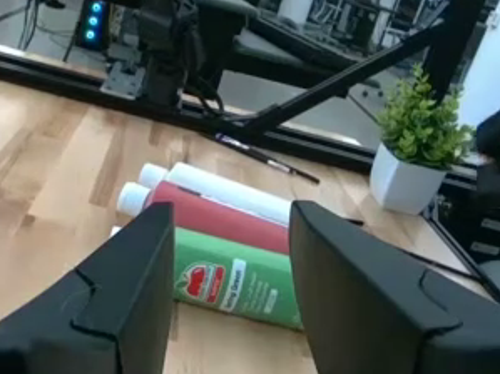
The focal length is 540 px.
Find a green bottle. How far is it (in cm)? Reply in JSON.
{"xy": [233, 277], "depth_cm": 37.0}
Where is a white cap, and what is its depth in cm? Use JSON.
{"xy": [136, 194], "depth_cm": 46.7}
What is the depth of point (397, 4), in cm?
451.1
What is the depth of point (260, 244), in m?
0.392
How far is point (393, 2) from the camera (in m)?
4.513
